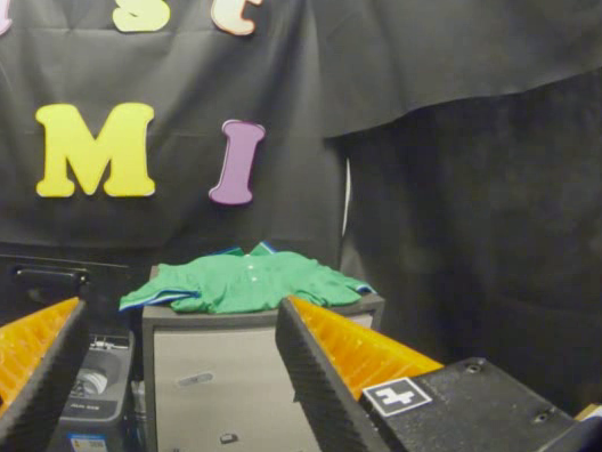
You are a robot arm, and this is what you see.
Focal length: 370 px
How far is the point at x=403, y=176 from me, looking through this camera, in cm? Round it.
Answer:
96
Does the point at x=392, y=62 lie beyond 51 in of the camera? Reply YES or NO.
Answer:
NO.
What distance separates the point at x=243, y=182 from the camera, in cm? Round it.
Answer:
114
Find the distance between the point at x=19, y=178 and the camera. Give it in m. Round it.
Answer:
0.85
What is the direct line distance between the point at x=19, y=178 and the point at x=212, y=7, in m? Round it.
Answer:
0.93
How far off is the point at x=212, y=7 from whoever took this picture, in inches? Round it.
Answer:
40
